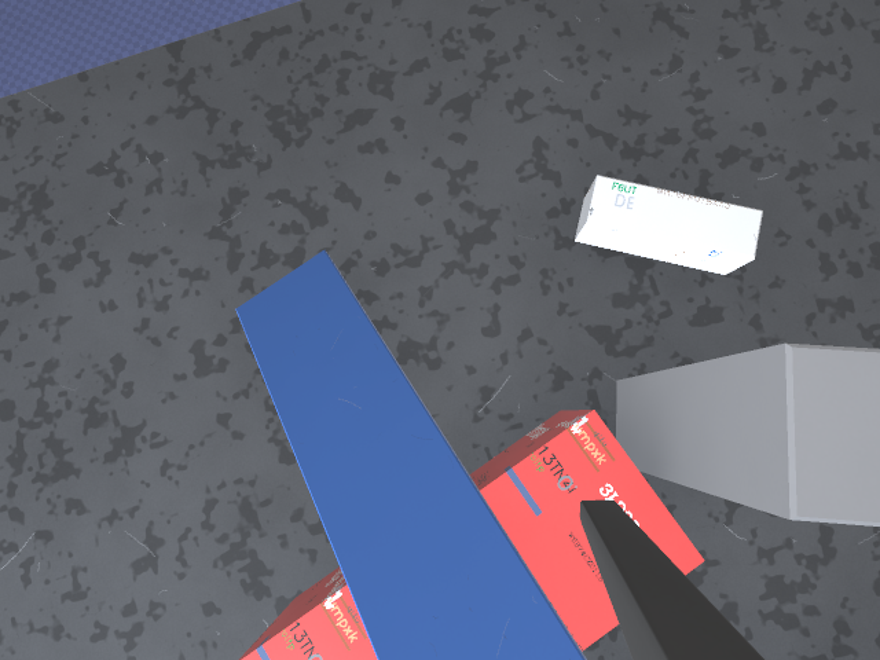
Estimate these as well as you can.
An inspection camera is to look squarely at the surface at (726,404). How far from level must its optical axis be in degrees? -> 0
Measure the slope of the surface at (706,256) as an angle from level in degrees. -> 90
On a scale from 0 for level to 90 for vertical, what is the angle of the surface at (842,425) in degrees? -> 0
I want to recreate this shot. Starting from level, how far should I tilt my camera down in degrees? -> 81
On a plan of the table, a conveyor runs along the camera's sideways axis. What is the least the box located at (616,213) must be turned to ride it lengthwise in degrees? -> 14
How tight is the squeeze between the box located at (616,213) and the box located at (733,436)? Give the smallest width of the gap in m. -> 0.04
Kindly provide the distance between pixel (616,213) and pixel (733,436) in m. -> 0.10
